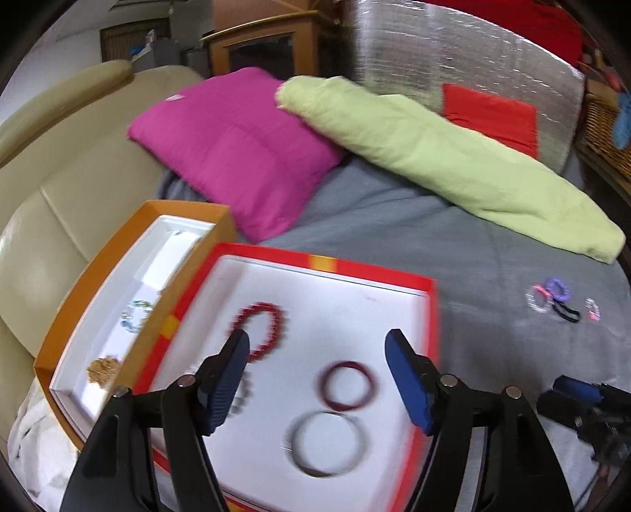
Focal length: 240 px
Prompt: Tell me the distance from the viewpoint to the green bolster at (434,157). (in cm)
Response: 32.8 centimeters.

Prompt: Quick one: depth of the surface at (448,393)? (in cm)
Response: The depth is 6.5 centimeters.

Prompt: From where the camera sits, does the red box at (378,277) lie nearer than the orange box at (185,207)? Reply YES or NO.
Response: YES

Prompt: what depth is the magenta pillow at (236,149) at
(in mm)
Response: Roughly 319 millimeters from the viewpoint.

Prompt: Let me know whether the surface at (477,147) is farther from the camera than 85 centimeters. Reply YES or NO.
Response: NO

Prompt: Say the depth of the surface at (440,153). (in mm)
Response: Its depth is about 324 millimeters.

